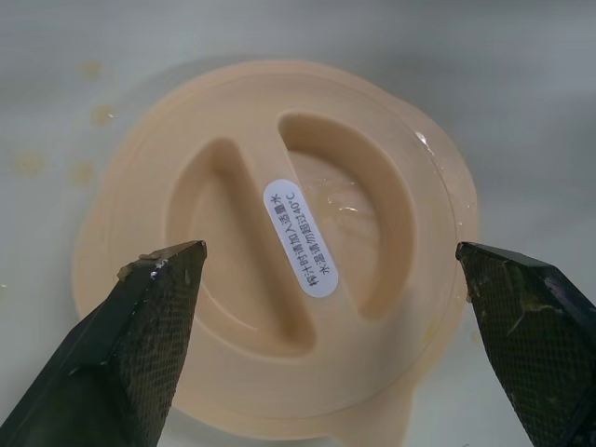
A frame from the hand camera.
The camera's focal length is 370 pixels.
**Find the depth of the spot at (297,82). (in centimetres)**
The spot at (297,82) is at a depth of 14.2 cm.

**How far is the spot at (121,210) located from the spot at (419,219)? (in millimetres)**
The Euclidean distance from the spot at (121,210) to the spot at (419,219) measures 104 mm.

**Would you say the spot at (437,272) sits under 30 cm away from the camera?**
Yes

